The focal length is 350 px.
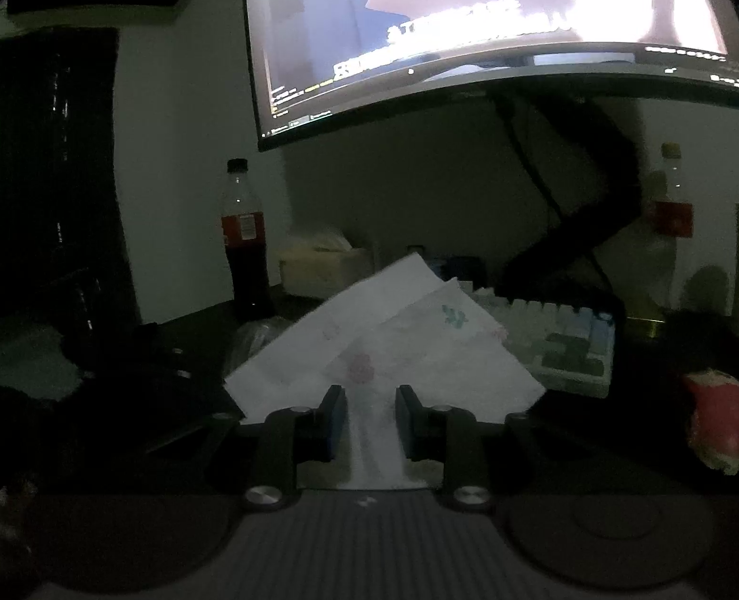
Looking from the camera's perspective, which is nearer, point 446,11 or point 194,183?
point 446,11

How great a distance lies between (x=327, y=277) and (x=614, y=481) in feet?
1.748

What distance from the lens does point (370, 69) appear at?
320mm

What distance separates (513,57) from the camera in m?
0.237

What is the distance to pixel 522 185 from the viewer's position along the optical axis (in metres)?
0.493

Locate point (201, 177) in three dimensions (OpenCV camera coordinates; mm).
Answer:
(-534, -391, 993)

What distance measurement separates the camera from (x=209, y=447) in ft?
0.225

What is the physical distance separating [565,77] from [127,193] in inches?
52.03

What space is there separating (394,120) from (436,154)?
0.109 meters

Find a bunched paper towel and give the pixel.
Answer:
(394,356)

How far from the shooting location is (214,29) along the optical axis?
80.0cm

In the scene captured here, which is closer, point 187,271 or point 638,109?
point 638,109

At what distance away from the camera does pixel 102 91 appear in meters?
0.863

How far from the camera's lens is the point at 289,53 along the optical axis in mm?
366

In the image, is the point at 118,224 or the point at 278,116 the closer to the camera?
the point at 278,116

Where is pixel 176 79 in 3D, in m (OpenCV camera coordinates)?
(-0.710, -0.818, 0.972)

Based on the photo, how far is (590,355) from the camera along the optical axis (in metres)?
0.266

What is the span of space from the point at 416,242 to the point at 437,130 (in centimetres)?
20.8
